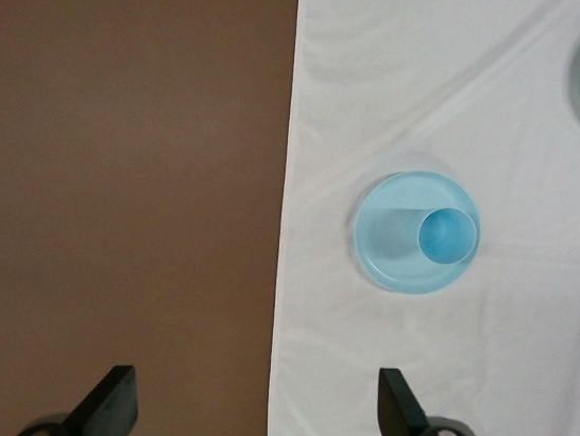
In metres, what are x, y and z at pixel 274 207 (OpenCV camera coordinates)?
(-0.024, -0.015, 0.627)

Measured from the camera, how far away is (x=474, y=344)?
639 millimetres

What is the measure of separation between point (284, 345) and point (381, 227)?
0.24 metres

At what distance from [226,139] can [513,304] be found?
1.657 ft

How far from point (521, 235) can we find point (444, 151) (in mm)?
173

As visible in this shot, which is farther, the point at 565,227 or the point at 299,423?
the point at 299,423

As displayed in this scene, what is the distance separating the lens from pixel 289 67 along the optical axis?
605 mm

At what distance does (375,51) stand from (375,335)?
0.42m

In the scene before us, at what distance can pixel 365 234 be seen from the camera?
0.62 m

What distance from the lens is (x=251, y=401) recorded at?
661 millimetres

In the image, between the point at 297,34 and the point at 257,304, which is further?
the point at 257,304

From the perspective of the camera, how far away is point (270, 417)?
2.174 feet

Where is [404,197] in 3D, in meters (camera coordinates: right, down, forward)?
(0.169, -0.030, 0.616)

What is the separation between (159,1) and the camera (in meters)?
0.60

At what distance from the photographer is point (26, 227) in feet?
2.10

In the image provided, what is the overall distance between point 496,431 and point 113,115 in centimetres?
78.1

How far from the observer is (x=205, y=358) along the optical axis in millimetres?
656

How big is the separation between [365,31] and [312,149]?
0.18 m

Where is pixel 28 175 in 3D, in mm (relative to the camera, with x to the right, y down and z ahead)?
(-408, -65, 632)

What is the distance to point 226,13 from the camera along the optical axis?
600 millimetres
